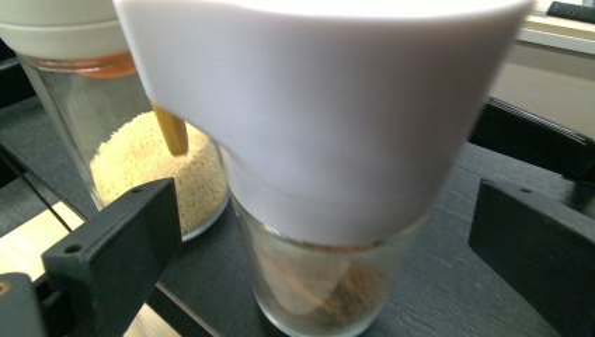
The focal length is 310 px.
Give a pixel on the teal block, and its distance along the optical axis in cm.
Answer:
Not in frame.
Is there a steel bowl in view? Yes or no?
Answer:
No.
